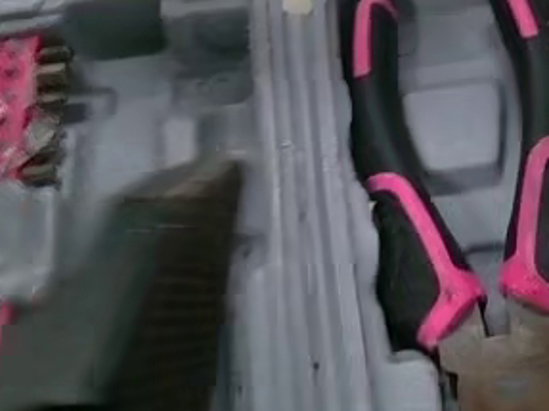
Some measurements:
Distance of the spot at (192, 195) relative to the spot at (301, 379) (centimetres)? Approx. 8.9 centimeters.
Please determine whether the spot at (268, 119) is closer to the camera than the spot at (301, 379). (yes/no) No.
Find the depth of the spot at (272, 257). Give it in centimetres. Approx. 18.1 centimeters.
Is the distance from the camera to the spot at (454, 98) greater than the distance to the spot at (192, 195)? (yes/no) Yes.
